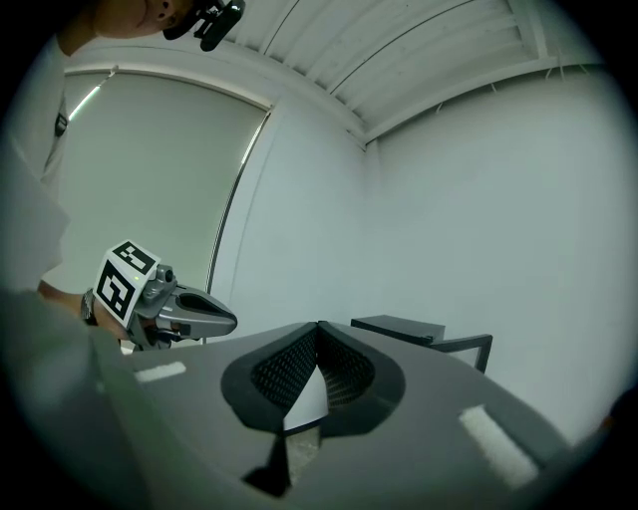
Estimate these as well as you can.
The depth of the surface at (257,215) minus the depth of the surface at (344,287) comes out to -31 centimetres.
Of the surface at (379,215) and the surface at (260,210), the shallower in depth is the surface at (260,210).
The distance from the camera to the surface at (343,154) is 118 centimetres.
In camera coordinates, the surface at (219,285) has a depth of 61 centimetres.
